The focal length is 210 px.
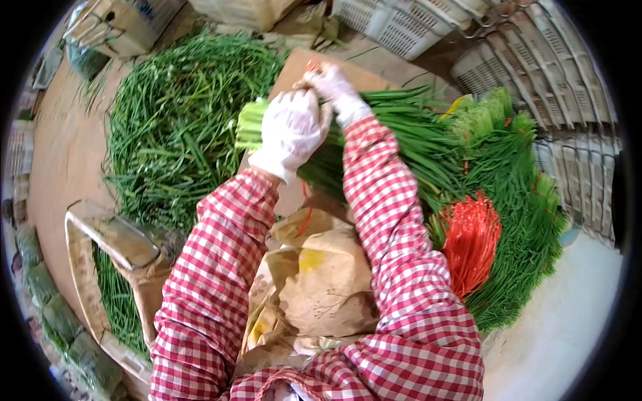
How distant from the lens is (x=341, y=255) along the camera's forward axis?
265 millimetres

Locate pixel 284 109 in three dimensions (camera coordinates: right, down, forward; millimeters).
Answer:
(-43, -128, 260)

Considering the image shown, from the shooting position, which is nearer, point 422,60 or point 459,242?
point 459,242

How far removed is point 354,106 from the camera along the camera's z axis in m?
0.28

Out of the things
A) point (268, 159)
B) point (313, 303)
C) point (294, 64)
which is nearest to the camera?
point (313, 303)

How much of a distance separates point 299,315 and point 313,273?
2.31 inches

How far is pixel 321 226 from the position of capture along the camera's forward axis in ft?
1.13

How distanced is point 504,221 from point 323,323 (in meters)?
0.68

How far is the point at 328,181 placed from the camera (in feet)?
1.16

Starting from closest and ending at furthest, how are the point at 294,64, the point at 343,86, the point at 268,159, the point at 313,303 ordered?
the point at 313,303, the point at 268,159, the point at 343,86, the point at 294,64

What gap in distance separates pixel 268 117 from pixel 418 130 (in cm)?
27.1

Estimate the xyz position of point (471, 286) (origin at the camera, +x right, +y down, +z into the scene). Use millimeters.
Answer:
(451, 243, 427)

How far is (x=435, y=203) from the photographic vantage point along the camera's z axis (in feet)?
1.46

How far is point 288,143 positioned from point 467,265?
55.0 centimetres

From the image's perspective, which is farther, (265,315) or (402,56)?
(402,56)

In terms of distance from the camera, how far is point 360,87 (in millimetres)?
379

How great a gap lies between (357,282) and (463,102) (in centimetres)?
87.2

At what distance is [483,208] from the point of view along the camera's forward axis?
0.41 metres

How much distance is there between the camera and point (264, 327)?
343mm

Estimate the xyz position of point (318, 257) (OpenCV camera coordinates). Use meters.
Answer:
(0.005, 0.077, 0.282)

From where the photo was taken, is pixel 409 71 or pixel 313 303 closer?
pixel 313 303

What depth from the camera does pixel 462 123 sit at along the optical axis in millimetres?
494

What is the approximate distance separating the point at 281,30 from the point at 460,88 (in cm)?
81.3
